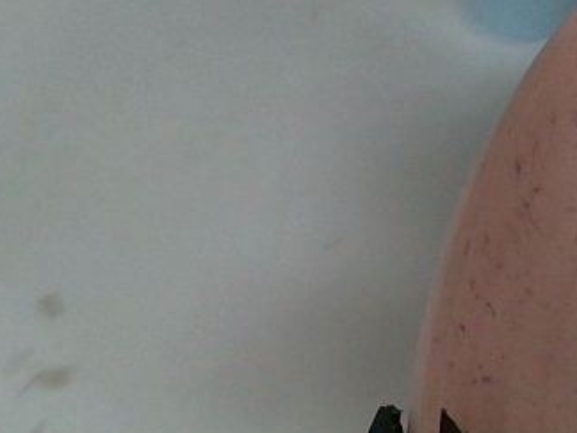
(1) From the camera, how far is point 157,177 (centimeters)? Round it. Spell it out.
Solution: Thirty-three centimetres
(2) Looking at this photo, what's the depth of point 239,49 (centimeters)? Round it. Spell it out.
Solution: Thirty-six centimetres
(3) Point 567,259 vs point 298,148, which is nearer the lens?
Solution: Point 567,259
